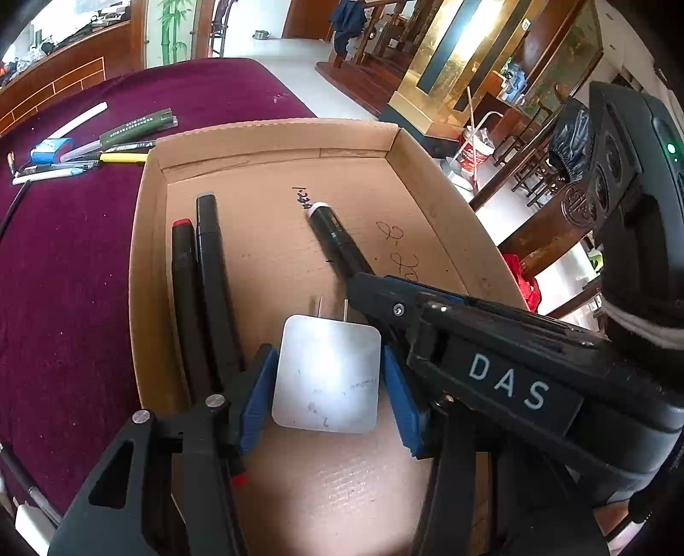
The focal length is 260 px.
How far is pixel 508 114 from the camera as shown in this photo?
151.5 centimetres

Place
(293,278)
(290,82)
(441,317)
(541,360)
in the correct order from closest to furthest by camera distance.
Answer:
1. (541,360)
2. (441,317)
3. (293,278)
4. (290,82)

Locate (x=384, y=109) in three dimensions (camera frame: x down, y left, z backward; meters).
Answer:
(-1.363, -0.447, -1.745)

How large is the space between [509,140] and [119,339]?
3.185 meters

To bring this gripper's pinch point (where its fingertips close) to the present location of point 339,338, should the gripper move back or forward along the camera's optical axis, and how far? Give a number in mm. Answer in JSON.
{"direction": "back", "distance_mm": 22}

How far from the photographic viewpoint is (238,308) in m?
0.135

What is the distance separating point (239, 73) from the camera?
0.947 feet

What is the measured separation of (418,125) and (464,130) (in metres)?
0.432

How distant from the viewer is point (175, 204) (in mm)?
156

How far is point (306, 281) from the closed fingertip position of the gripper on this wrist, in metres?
0.042

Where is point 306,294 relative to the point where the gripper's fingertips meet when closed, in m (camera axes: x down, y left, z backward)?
(-0.027, 0.012, -0.017)

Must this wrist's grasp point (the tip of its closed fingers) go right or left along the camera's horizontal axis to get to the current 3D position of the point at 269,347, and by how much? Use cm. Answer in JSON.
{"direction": "left", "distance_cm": 2.4}

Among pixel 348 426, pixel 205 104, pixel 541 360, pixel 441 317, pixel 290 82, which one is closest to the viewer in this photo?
pixel 541 360

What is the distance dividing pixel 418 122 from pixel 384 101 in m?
0.600

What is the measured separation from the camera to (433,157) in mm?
1808

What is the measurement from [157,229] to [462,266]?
0.685ft

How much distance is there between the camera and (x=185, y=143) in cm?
14.6

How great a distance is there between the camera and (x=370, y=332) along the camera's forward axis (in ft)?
0.366

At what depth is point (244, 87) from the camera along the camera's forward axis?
266mm

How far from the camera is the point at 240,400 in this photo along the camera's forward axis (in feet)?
0.242

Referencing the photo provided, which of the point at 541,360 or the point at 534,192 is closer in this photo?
the point at 541,360

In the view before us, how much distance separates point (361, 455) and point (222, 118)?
307 millimetres

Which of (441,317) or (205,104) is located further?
(205,104)

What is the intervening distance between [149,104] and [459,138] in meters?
2.161

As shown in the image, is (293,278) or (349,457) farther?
(293,278)

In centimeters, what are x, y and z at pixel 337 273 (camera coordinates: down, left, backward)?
(-0.5, -0.5, -15.8)

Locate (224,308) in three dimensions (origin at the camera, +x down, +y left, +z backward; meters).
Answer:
(0.013, 0.051, -0.123)
